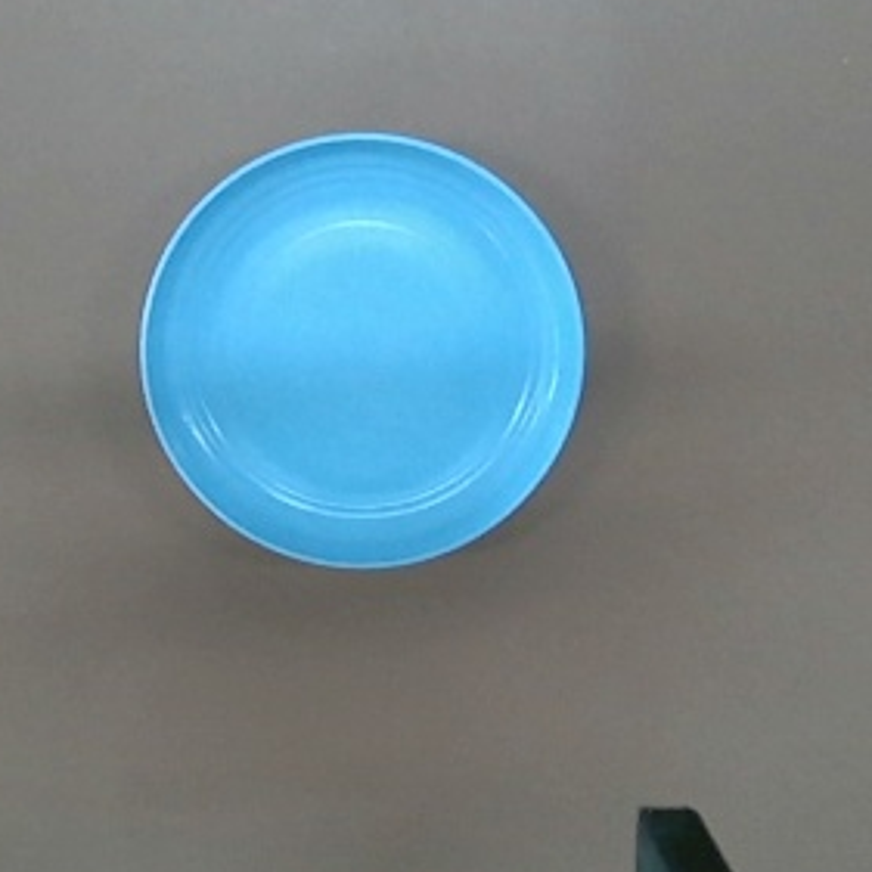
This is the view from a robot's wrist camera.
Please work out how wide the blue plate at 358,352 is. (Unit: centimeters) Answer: 19.8 centimeters
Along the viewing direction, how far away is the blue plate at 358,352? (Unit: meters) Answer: 0.554 meters
